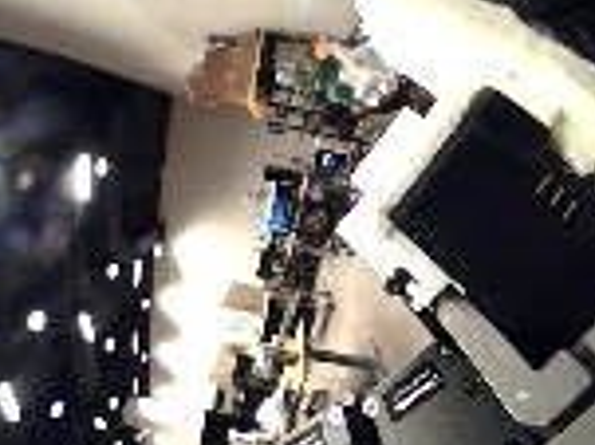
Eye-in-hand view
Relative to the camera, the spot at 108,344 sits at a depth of 169.0 in.
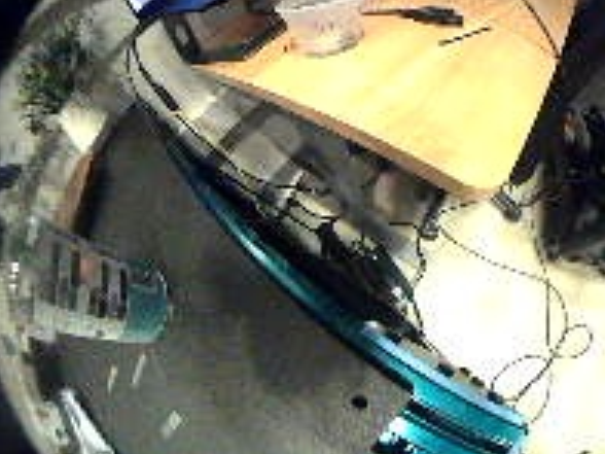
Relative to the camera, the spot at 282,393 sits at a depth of 5.4 in.
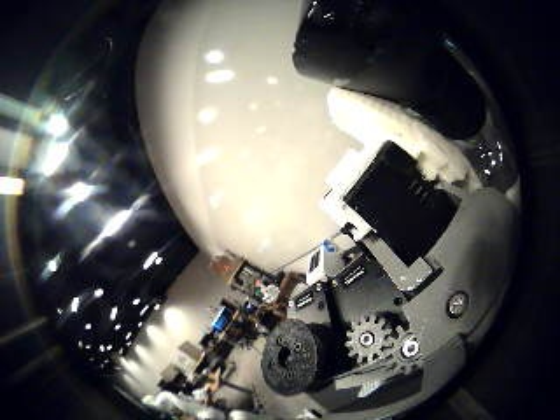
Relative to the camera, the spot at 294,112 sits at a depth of 20.2 in.
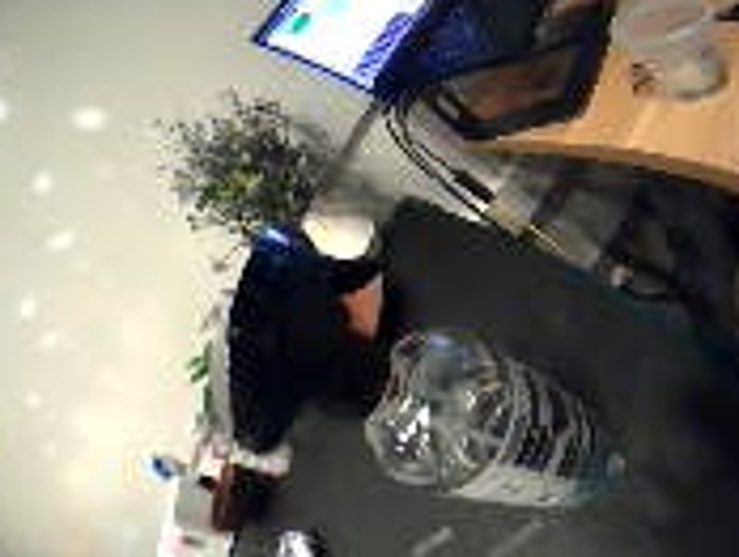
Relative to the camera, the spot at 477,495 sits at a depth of 4.1 in.
